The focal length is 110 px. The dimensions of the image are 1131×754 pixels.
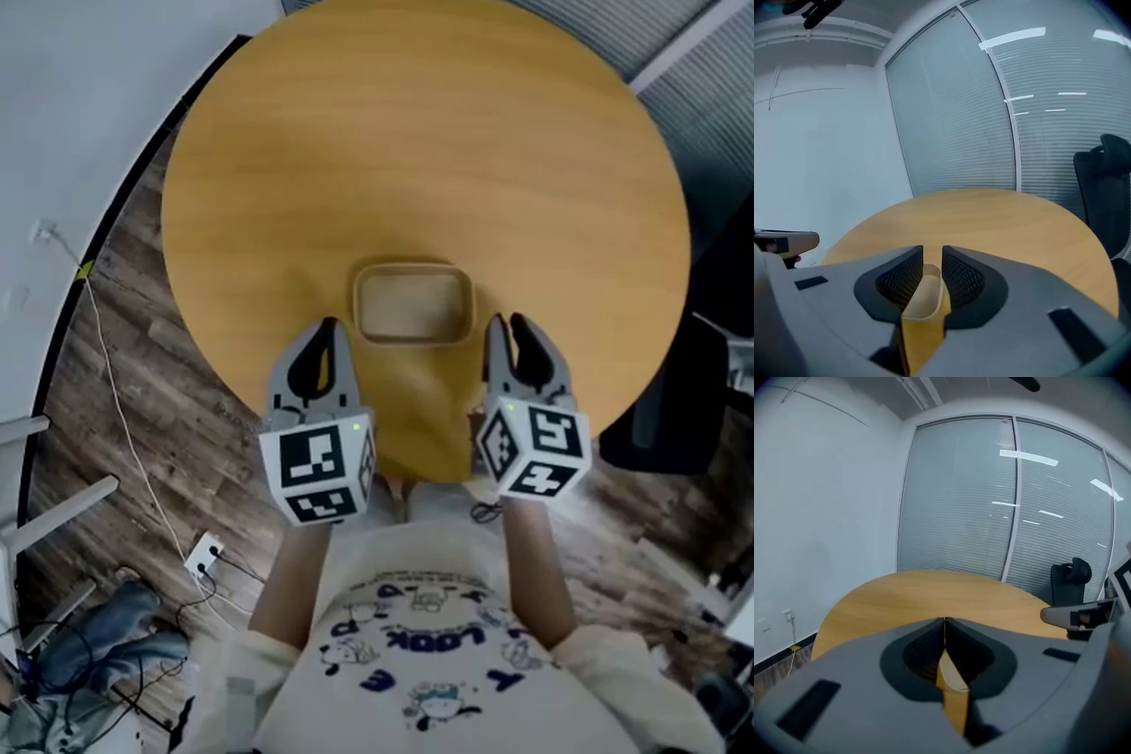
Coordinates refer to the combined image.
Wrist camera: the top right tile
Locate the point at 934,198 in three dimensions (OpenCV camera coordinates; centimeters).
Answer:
(-5.2, 6.1, 67.9)

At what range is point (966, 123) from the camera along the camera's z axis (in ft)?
2.217

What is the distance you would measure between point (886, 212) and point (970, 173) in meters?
0.606

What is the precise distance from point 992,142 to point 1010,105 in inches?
9.65

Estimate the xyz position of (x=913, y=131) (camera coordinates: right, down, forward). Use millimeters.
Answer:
(-262, -526, 936)

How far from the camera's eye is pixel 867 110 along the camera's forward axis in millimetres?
912

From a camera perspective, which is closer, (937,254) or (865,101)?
(937,254)

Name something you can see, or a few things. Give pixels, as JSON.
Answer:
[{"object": "chair", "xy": [1107, 188]}]

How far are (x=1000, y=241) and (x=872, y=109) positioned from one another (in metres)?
1.532

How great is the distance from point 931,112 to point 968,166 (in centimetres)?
51.4

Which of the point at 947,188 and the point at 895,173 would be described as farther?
the point at 895,173

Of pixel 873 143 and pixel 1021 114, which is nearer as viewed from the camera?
pixel 1021 114

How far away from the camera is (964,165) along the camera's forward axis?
0.786 meters

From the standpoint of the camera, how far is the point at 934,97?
71.1 cm

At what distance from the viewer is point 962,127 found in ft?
2.291

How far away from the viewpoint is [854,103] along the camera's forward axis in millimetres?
800

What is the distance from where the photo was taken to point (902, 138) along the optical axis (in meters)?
1.034

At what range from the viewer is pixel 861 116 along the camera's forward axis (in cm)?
87.7
